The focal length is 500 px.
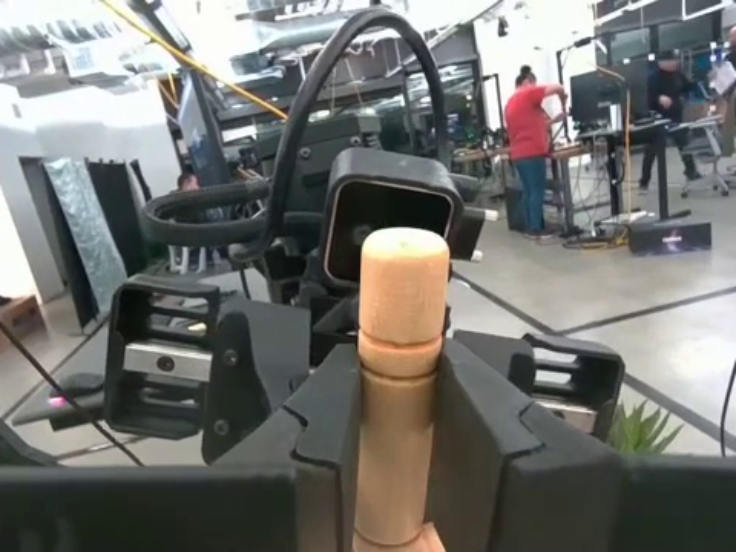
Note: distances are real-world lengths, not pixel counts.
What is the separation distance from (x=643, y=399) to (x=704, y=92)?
4.950 metres

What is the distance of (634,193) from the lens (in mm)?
5063

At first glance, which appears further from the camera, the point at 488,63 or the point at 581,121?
the point at 488,63

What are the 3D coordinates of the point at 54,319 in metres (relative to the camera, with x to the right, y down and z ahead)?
(-3.426, 0.478, 5.231)

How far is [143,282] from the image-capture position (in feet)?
0.588

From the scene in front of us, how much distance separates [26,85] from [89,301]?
8.102 ft

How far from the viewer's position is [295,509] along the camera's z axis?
0.114 ft

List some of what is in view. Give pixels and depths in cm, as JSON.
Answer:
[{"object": "wooden handle", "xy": [404, 390], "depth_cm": 9.4}]

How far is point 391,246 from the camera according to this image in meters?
0.091

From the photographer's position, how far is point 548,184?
5149mm

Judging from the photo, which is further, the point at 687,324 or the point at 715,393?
the point at 687,324

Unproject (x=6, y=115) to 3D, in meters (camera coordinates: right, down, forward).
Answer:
(-4.005, -1.778, 5.280)

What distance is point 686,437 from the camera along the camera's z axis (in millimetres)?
1941

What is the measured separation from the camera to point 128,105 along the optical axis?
557.3cm

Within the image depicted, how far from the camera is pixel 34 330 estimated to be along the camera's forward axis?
5035 mm

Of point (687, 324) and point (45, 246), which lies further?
point (45, 246)

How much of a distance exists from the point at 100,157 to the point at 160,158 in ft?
2.122

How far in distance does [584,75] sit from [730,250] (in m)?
1.851
